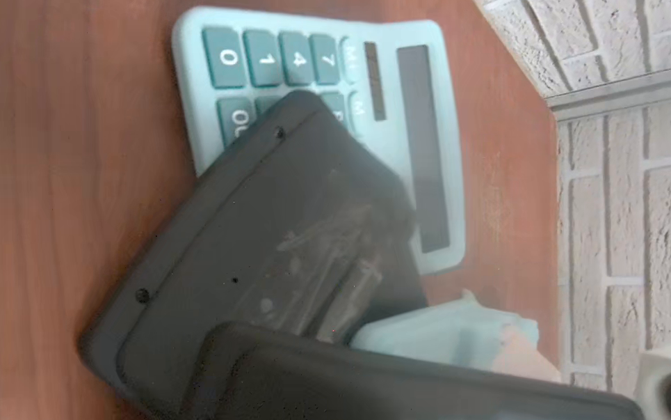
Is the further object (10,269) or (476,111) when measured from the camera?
(476,111)

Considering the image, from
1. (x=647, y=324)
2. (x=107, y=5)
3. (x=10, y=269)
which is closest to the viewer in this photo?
(x=10, y=269)

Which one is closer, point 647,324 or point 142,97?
point 142,97

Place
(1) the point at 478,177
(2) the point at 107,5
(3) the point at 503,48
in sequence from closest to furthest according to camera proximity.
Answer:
(2) the point at 107,5
(1) the point at 478,177
(3) the point at 503,48

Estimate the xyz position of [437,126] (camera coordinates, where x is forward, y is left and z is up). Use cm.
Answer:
(25.8, -5.3, 3.9)

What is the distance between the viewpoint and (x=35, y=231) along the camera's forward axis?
12.8cm

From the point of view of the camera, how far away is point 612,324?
0.656m

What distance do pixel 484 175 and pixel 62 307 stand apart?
37.4 cm

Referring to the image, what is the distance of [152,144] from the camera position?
0.533 feet

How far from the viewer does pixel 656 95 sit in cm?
65.5

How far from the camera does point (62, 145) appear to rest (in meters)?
0.138

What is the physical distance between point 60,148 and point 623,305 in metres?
0.717

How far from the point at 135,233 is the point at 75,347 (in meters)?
0.039

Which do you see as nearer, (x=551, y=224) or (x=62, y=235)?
(x=62, y=235)

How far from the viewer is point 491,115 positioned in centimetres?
45.7

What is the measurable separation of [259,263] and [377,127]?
10.6 cm

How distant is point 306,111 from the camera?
17.5 centimetres

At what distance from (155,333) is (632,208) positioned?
706mm

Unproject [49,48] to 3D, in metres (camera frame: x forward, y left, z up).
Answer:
(0.138, 0.083, 0.043)

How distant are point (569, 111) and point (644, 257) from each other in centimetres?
21.7

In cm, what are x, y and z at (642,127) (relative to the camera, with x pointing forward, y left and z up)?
(67.5, -41.8, 9.9)

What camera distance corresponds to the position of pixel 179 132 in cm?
17.2

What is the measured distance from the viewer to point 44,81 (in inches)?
5.36
